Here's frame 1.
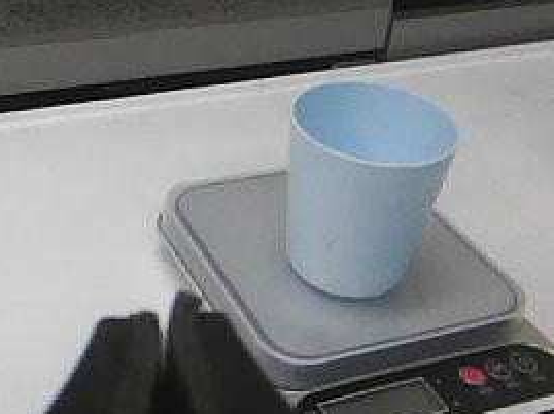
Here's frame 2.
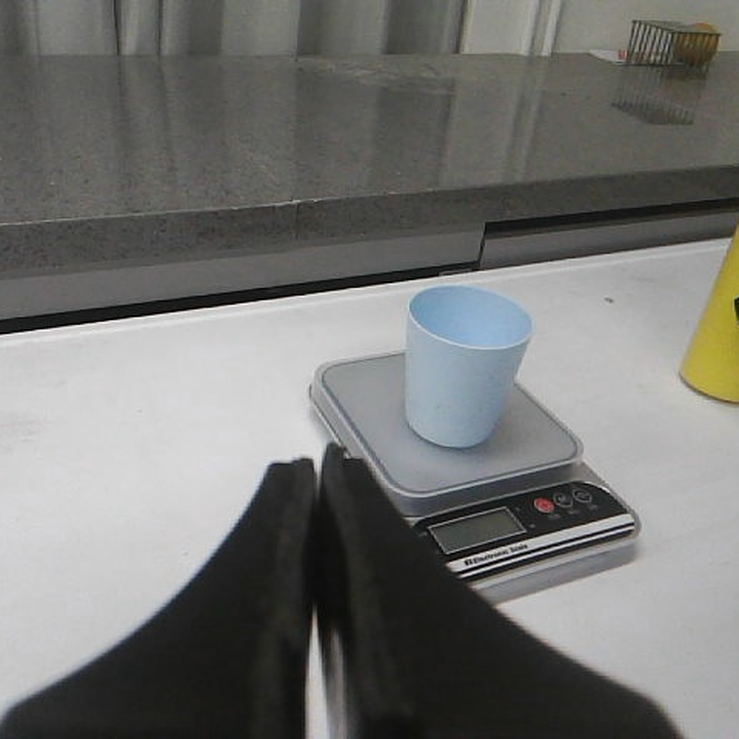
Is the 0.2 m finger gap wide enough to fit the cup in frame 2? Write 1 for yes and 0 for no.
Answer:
1
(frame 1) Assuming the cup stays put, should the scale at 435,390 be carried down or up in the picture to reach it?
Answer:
up
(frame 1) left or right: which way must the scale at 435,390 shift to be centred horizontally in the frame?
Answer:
left
